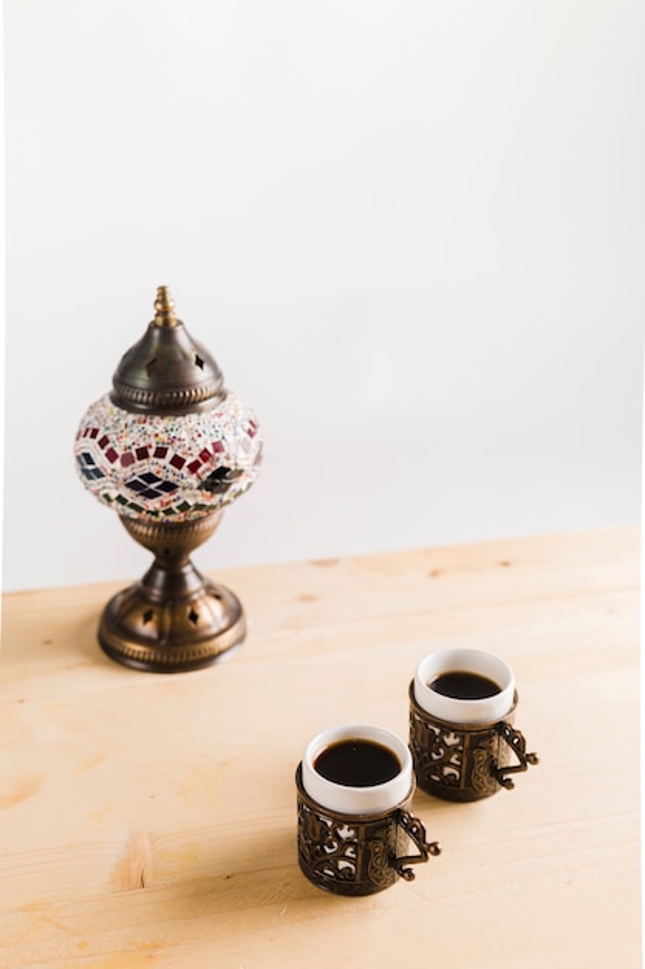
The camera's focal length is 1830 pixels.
What is the direct line distance between the point at x=370, y=349 and the ornate metal cup holder at x=358, y=845? Tell me briefly.
=> Looks like 481 mm.
What's the range from the camera to the mosaic table lamp at x=170, y=491? Tell me briefly.
=> Maybe 1083 mm.
If you measured from the camera, would the lamp brass base at x=172, y=606 or the turkish coffee cup at x=358, y=811 be closer? Answer in a sentence.
=> It looks like the turkish coffee cup is nearer.
I need to know: is the point at x=505, y=575 over 3000 mm from the camera? Yes or no?
=> No.
Work out how far the ornate metal cup holder at x=358, y=845 is from the camera's viewpoint. Tell me briefly.
=> Looks like 952 mm.
Report the point-to-point distance between the mosaic table lamp at x=170, y=491 and the turkish coffee cup at x=358, y=811. Tell me briefly.
=> roughly 241 mm
Give the range difference of the point at x=370, y=349 relative to the white porcelain cup at x=356, y=793. Tell me briefly.
=> Looks like 396 mm.
